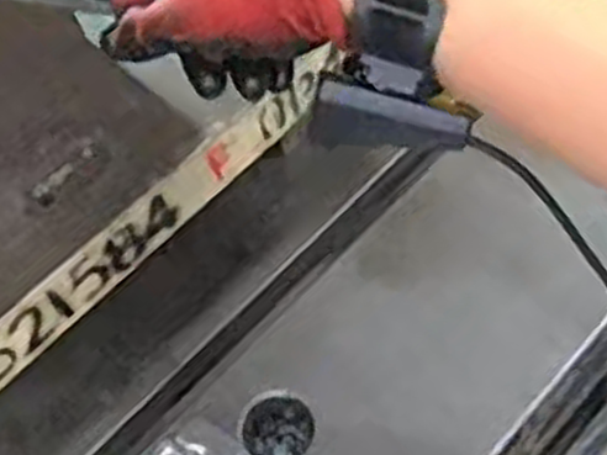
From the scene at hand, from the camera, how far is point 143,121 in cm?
59.0

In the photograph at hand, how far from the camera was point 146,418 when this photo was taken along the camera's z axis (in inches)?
25.90

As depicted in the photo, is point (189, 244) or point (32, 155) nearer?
point (32, 155)

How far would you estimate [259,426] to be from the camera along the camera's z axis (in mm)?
660

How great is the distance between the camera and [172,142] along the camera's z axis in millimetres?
583

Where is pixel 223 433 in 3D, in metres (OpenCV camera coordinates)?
(-0.046, 0.122, 0.589)

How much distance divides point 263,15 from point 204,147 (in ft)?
0.605

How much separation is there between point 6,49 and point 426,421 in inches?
13.47

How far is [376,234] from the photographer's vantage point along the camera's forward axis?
2.209 feet

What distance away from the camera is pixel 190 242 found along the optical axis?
690mm

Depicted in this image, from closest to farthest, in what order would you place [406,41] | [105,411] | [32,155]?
[406,41]
[32,155]
[105,411]

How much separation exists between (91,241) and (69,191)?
1.44 inches

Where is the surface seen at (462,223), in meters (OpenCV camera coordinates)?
(0.108, -0.003, 0.661)

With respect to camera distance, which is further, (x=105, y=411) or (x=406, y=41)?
(x=105, y=411)

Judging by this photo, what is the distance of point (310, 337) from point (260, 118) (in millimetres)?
148

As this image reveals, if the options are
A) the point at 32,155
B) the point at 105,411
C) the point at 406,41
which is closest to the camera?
the point at 406,41

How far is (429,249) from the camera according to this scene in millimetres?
663

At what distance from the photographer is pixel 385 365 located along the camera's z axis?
2.100 feet

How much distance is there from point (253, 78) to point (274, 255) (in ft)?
0.832

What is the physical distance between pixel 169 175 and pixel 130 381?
0.160 m

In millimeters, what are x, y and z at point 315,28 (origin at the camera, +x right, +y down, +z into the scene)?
(5, -81, 404)

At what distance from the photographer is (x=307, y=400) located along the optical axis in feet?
2.061

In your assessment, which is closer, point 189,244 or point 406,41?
point 406,41
